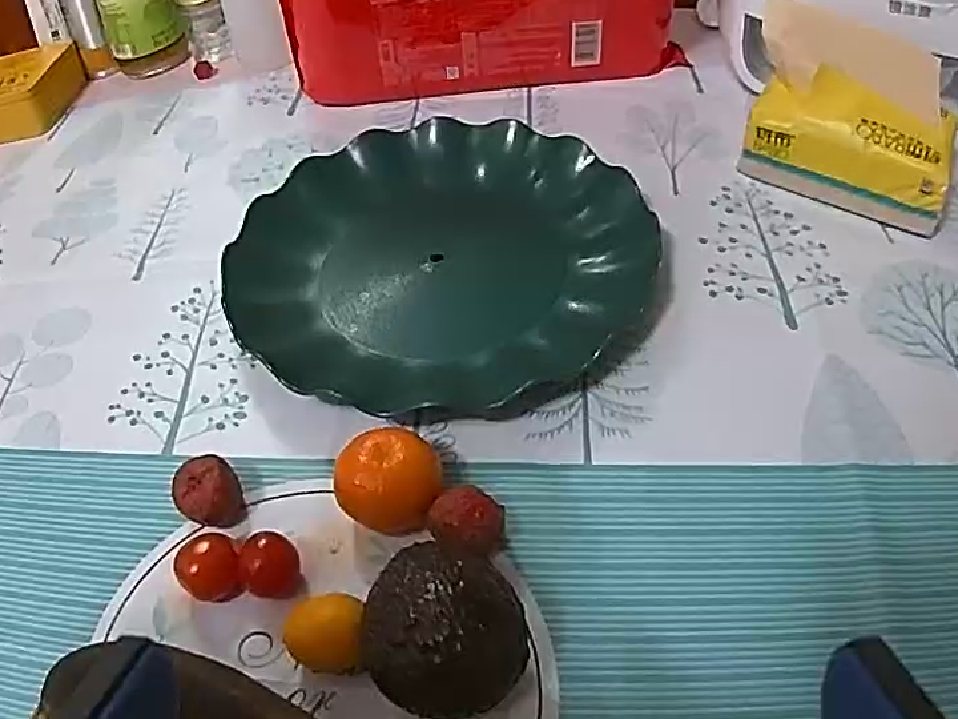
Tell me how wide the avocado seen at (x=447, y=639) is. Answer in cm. 6.0 cm
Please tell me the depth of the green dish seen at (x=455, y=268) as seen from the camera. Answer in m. 0.442 m
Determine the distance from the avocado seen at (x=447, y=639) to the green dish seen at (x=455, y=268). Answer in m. 0.237 m
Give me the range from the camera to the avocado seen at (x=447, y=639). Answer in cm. 26.3 cm
